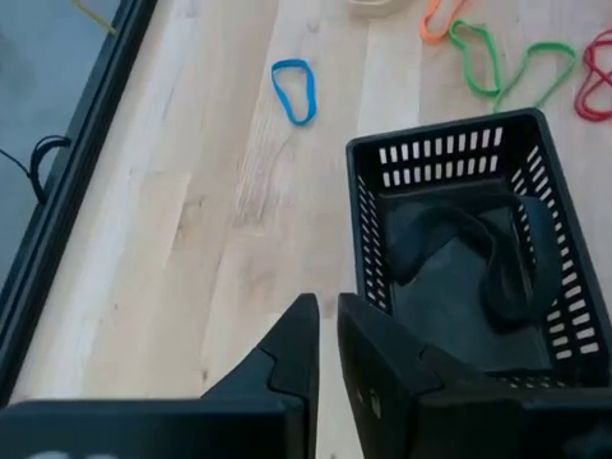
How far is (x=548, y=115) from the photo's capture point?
0.936 feet

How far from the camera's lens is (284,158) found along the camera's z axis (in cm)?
32.6

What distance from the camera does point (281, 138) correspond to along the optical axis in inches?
13.18

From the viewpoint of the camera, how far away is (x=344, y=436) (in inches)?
9.30

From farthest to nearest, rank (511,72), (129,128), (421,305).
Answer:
(129,128), (511,72), (421,305)

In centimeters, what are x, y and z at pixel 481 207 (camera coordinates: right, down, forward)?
(11.1, -1.4, 26.8)

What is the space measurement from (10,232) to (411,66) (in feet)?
5.724

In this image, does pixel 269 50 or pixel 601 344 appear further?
pixel 269 50

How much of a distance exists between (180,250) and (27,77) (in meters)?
2.195

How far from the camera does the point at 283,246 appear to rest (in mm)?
295

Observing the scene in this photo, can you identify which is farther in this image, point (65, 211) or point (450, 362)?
point (65, 211)

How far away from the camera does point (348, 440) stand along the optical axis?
235 millimetres

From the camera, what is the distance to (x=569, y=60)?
0.297 metres

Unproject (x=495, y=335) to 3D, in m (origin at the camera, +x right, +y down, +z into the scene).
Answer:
(0.107, 0.061, 0.239)

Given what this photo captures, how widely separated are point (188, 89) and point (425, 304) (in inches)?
11.34

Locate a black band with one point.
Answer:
(506, 260)

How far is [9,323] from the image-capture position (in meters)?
0.316

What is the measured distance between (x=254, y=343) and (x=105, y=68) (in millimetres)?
323
